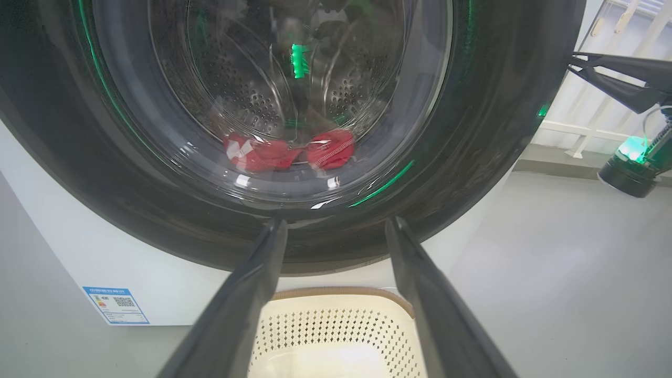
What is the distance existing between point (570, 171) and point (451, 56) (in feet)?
4.737

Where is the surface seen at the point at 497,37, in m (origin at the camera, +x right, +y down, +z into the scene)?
(0.149, -0.152, 0.230)

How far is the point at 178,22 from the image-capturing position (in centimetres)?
24.9

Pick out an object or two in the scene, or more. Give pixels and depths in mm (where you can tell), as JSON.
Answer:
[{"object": "perforated steel drum", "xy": [241, 105]}, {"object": "clothes", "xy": [331, 150], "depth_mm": 362}, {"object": "washing machine door", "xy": [472, 158], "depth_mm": 292}]

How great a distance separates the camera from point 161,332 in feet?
1.460

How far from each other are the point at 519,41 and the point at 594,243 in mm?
1171

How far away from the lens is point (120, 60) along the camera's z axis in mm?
227

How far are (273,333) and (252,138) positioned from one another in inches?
13.04

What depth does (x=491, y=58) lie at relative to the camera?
0.793 feet

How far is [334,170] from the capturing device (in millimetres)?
366

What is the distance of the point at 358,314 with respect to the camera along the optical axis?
0.464 metres

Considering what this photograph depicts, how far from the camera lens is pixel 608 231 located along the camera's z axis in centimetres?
103.5

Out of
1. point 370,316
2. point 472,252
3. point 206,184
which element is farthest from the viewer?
point 472,252

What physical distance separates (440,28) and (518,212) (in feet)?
3.570

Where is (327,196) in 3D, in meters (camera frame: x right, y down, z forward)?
(-0.013, -0.007, 0.358)

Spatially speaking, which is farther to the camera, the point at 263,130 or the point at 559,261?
the point at 559,261

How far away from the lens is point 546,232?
1.003 m

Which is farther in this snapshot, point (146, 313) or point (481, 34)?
point (146, 313)
